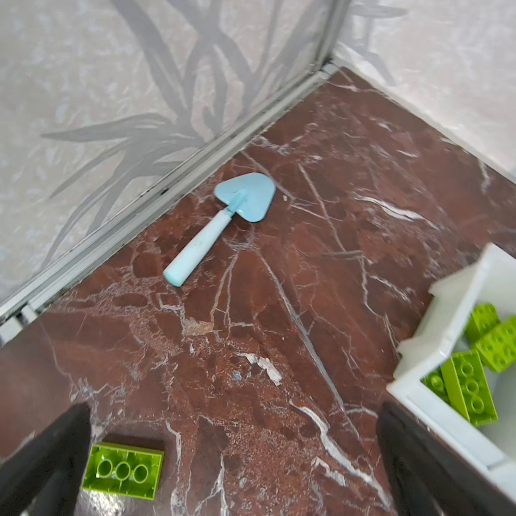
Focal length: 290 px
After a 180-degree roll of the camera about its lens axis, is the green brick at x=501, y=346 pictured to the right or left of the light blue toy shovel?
left
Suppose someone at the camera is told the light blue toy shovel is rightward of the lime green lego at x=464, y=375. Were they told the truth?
no
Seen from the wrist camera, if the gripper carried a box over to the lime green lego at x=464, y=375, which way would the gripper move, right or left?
right
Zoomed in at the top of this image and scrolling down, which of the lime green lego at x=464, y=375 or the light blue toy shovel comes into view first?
the light blue toy shovel
